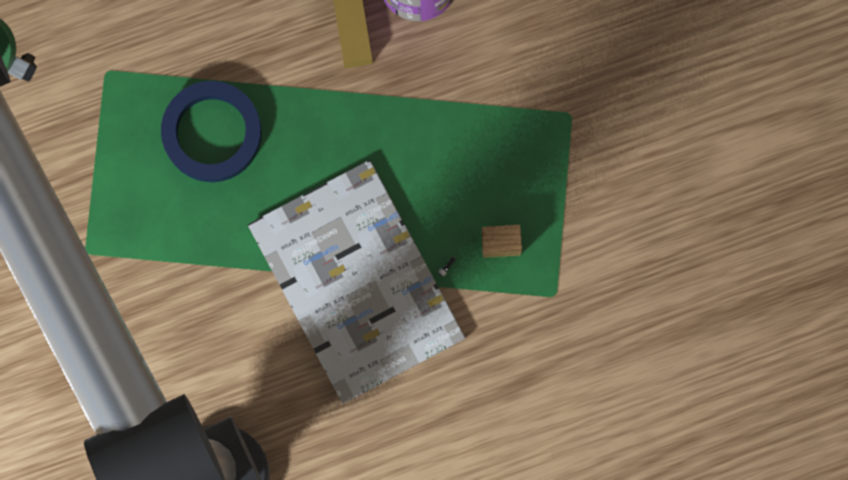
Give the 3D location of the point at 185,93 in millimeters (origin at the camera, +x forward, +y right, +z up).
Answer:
(2705, -260, 160)

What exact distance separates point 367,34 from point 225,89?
0.545 feet

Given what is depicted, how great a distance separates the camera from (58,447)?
2.683 meters

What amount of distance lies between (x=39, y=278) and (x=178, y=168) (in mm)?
700

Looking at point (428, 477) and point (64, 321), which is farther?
point (428, 477)

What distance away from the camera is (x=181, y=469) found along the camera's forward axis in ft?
6.383

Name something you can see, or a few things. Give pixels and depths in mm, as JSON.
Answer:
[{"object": "block", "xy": [501, 241], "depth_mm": 2667}]

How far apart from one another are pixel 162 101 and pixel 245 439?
0.386 metres

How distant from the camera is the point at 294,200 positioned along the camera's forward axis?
2.699 metres

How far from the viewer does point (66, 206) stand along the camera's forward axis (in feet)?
8.908

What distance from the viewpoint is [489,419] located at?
2687 millimetres

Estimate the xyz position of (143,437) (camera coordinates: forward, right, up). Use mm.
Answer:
(1950, -220, -155)

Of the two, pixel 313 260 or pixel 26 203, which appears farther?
pixel 313 260

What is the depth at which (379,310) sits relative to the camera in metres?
2.684

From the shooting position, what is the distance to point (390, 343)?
2680mm

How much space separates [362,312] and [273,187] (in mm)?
171

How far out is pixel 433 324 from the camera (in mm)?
2682
